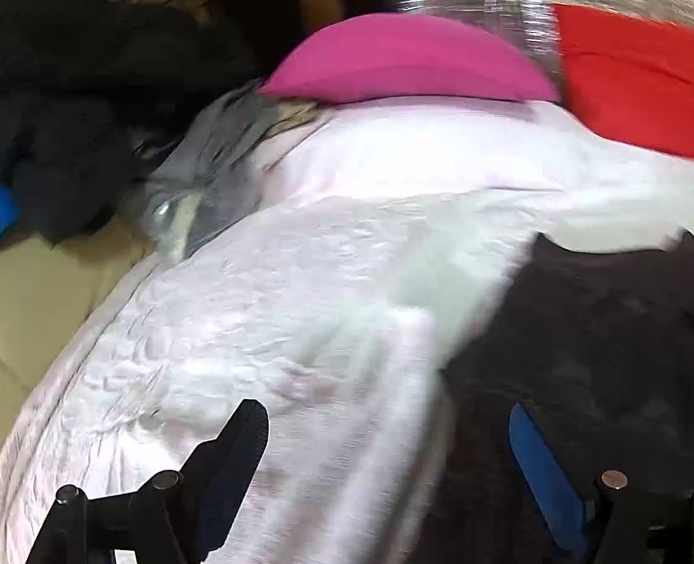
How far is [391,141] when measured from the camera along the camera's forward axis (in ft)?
1.578

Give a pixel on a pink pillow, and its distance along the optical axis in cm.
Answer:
[406, 60], 42.0 cm

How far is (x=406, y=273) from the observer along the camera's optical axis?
0.960ft

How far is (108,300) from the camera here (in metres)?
0.421

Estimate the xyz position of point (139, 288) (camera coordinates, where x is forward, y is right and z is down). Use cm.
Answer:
(42.4, -26.8, 0.5)

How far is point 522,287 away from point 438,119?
0.332 metres

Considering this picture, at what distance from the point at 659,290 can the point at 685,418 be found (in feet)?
0.353

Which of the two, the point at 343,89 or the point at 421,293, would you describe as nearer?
the point at 421,293

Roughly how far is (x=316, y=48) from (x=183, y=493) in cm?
55.1

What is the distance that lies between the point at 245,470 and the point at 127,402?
0.844 feet

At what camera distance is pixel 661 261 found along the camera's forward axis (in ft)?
0.737

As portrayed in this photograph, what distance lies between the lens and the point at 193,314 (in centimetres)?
35.0

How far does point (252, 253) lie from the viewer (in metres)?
0.414

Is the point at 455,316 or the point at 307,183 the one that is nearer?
the point at 455,316

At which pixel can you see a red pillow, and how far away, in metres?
(642,78), 0.480 metres

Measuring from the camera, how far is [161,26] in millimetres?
380

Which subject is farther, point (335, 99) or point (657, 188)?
point (335, 99)

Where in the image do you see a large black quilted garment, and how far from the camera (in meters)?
[660,374], 0.134 meters

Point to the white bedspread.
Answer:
[279, 302]

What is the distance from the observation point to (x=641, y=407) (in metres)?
0.127

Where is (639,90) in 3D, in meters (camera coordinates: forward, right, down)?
(0.484, 0.556, -0.395)
